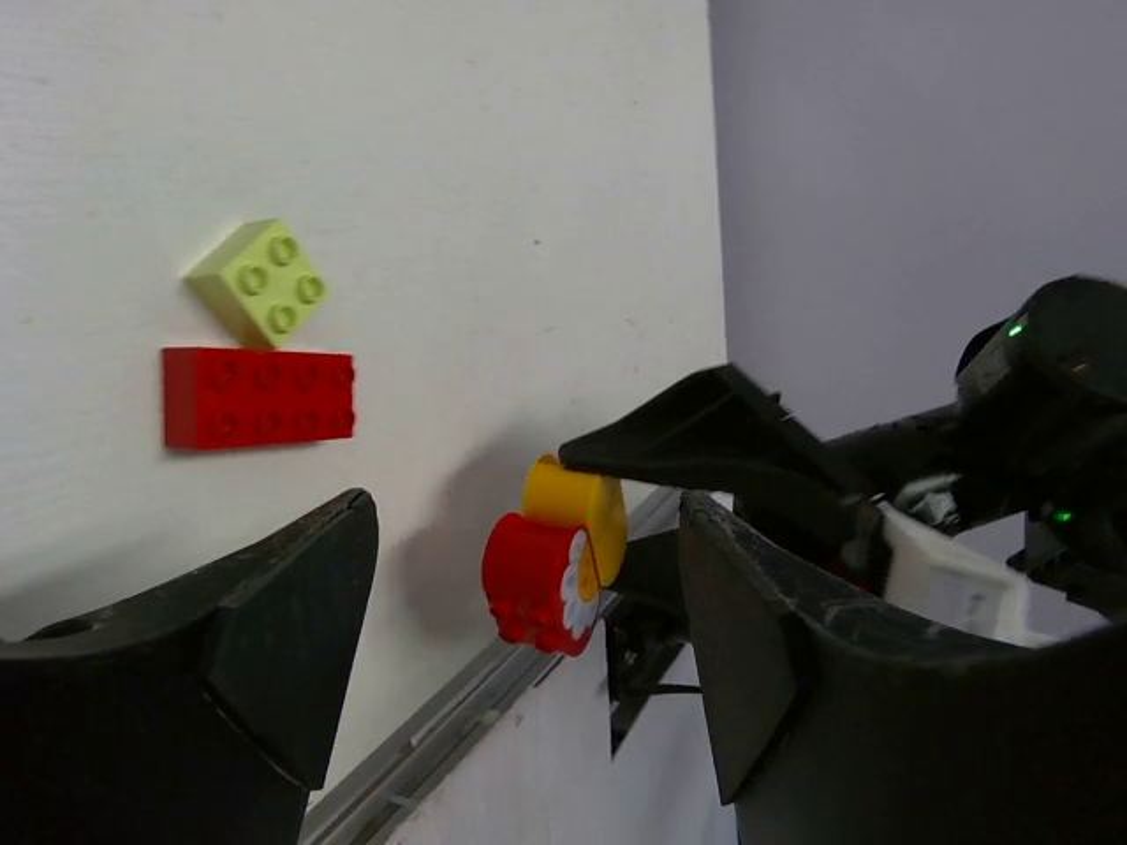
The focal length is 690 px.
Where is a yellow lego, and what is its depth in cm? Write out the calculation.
Location: (256, 280)
Edges: (225, 241), (298, 325)
Apparent size = √((298 - 225)² + (325 - 241)²) = 111 px
Actual size ≈ 3.5 cm
Depth = focal length · actual size / apparent size = 690 · 3.5 / 111 = 21.8 cm
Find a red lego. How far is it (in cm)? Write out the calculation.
Location: (229, 396)
Edges: (164, 398), (351, 398)
Apparent size = 351 - 164 = 187 px
Actual size ≈ 6.3 cm
Depth = focal length · actual size / apparent size = 690 · 6.3 / 187 = 23.2 cm
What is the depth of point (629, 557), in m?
0.34
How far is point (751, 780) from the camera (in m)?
0.09
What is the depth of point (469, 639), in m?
0.36
